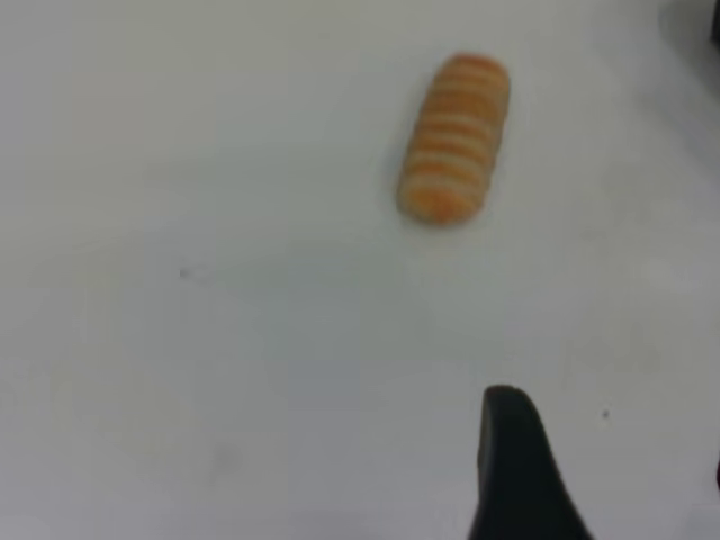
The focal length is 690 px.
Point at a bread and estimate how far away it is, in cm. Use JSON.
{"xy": [455, 138], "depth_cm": 49.1}
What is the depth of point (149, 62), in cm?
55.9
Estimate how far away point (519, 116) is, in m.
0.550
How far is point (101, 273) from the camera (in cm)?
47.9
